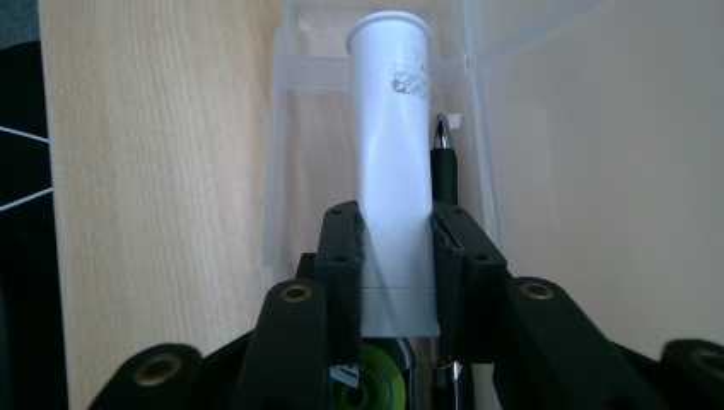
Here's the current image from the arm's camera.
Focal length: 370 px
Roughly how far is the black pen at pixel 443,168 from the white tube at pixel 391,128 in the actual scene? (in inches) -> Approximately 2.2 in.
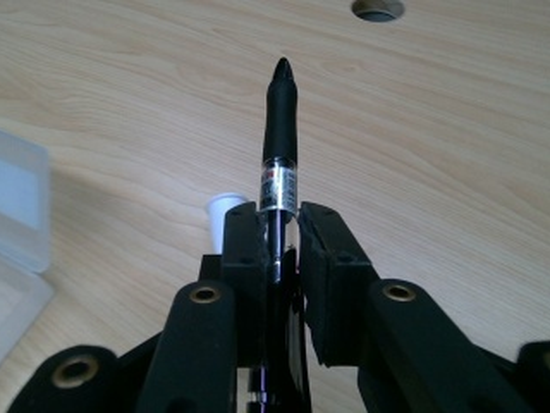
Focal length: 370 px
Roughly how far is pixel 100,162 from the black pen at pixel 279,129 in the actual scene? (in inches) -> Approximately 7.9 in.
